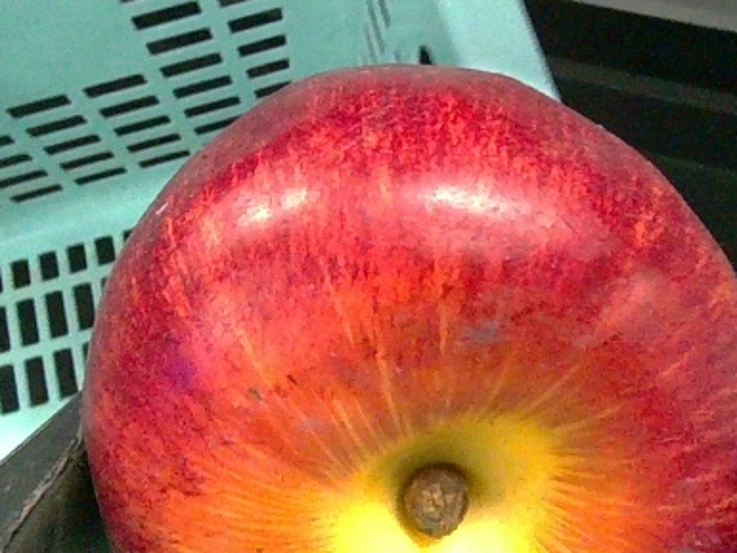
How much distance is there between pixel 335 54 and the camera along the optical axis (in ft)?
0.940

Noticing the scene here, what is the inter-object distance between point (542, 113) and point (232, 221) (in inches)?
1.26

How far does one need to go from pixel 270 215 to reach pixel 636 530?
0.147 ft

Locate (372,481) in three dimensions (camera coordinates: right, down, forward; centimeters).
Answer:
(0.0, 1.8, 7.0)

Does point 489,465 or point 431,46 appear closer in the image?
point 489,465

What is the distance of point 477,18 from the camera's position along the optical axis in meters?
0.177

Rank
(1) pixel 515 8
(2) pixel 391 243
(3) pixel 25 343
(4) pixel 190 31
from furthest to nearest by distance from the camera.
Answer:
(3) pixel 25 343, (4) pixel 190 31, (1) pixel 515 8, (2) pixel 391 243

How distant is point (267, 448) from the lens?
67mm

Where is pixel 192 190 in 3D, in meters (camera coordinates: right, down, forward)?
(-0.017, -0.008, 0.073)

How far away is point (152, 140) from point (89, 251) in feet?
0.201

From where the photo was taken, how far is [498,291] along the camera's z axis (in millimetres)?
65

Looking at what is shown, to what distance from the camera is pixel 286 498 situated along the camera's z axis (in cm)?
6.9

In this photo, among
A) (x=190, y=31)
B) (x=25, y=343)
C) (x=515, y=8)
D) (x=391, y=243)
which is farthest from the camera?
(x=25, y=343)

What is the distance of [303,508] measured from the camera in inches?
2.74

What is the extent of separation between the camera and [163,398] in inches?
2.72

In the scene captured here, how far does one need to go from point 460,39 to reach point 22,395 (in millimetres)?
256

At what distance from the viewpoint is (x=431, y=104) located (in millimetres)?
72

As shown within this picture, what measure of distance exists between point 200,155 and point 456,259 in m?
0.031

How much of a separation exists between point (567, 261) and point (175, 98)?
266mm

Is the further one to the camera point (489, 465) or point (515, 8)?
point (515, 8)

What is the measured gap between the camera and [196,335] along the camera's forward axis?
67mm

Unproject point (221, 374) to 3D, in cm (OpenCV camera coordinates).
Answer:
(-1.3, 0.8, 6.7)

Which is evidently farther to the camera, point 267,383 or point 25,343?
point 25,343
